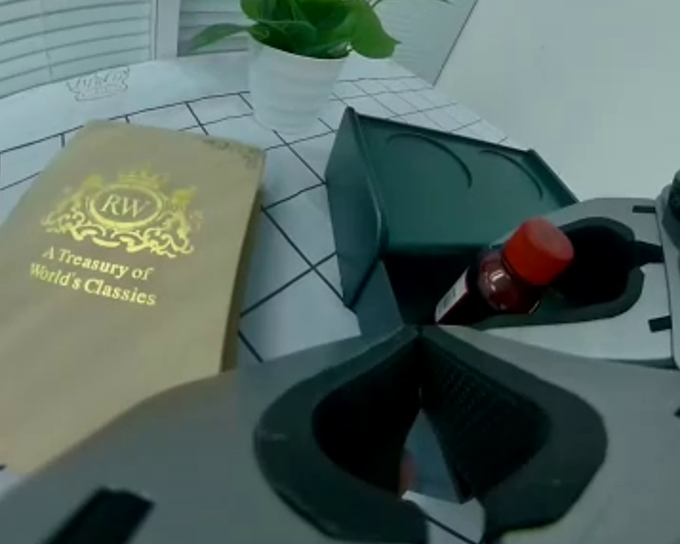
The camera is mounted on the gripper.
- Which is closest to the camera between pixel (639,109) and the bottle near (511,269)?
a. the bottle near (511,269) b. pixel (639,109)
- a. the bottle near (511,269)
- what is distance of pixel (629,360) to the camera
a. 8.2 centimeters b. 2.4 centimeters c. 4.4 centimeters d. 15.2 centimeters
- a. 8.2 centimeters
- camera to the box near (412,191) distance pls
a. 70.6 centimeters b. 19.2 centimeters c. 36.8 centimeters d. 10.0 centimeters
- b. 19.2 centimeters
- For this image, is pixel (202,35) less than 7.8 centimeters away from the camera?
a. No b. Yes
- a. No
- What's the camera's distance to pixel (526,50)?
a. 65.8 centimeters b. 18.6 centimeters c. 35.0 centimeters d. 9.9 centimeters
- a. 65.8 centimeters
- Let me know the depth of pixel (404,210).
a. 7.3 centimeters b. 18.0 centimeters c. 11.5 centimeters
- b. 18.0 centimeters
